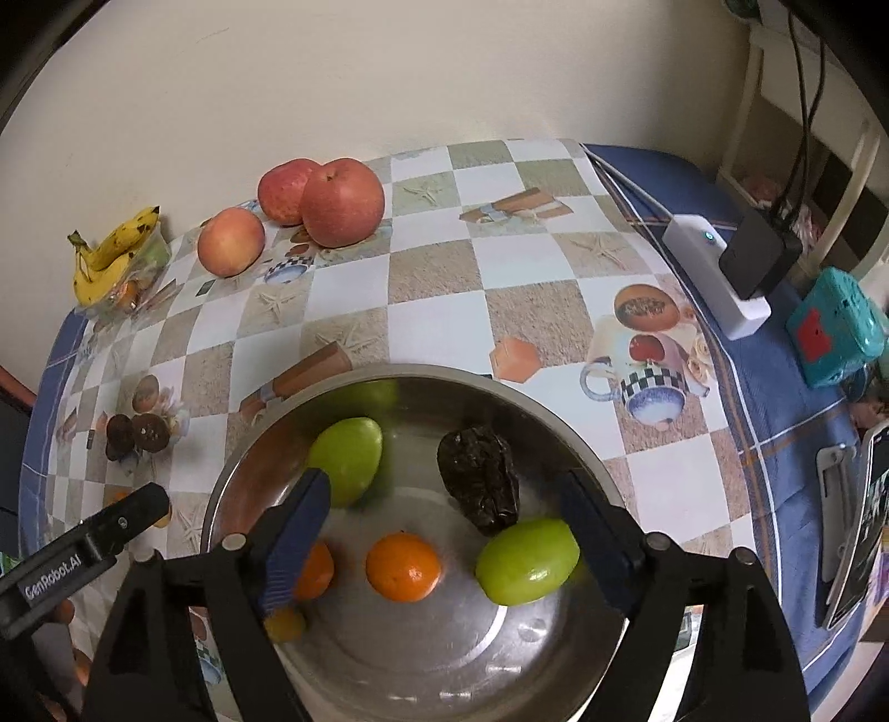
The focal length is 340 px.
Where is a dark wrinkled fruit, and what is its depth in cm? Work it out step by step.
Pixel: (477, 470)
Opposite edges: (447, 490), (515, 473)
Apparent size = √((515 − 447)² + (490 − 473)²) = 70 px
Real size ≈ 3.4 cm
Depth = focal length × real size ÷ apparent size = 340 × 3.4 ÷ 70 = 16.5 cm
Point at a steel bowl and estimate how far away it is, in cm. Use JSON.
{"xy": [452, 655], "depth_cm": 14.0}
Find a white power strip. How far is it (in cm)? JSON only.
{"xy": [695, 244], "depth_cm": 20.6}
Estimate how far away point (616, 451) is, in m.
0.178
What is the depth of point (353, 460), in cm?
16.4
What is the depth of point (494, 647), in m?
0.140
